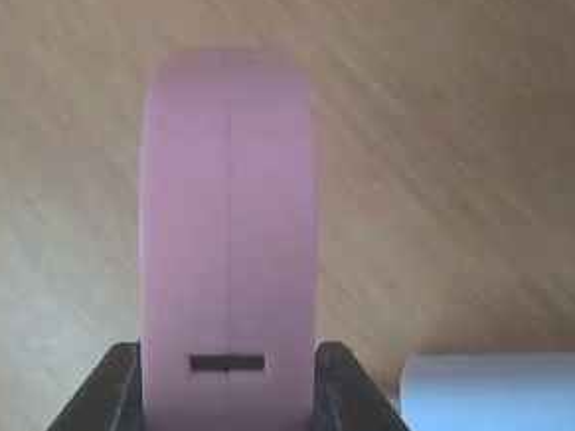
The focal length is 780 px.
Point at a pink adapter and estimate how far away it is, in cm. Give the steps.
Pixel: (228, 254)
Opposite edges: (143, 318), (315, 318)
Apparent size = 315 - 143 = 172 px
Physical size ~ 1.6 cm
Depth = focal length * physical size / apparent size = 780 * 1.6 / 172 = 7.3 cm
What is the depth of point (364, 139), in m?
0.18
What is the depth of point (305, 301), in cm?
7.2
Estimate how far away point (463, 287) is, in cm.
17.3
